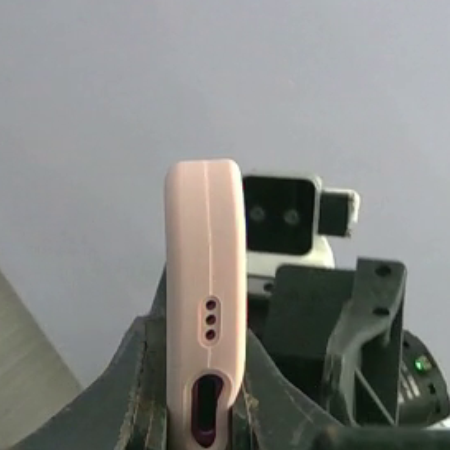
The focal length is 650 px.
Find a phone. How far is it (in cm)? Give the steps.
Position in the image: (203, 190)
Endpoints: (168, 381), (242, 381)
Size in pixels = 242 − 168 = 74 px
Actual size ≈ 1.2 cm
Distance = focal length × actual size ÷ size in pixels = 650 × 1.2 ÷ 74 = 10.5 cm
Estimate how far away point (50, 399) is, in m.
0.744
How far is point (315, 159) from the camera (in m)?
0.762
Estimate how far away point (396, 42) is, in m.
0.722
